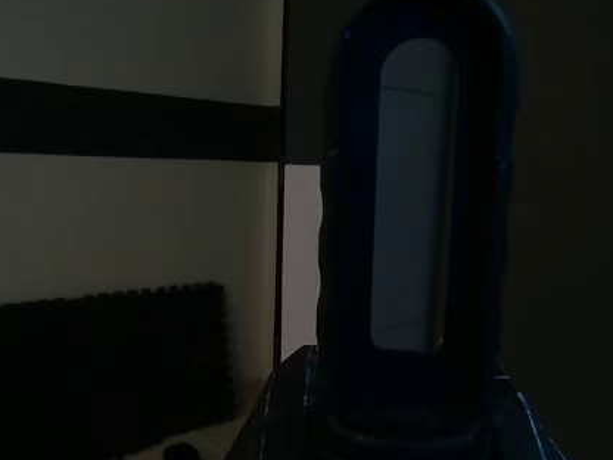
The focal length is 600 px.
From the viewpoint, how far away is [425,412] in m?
0.070

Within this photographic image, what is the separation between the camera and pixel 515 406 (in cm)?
7.7

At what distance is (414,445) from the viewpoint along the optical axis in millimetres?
66

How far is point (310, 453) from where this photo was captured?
0.071 m

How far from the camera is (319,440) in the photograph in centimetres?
6.9
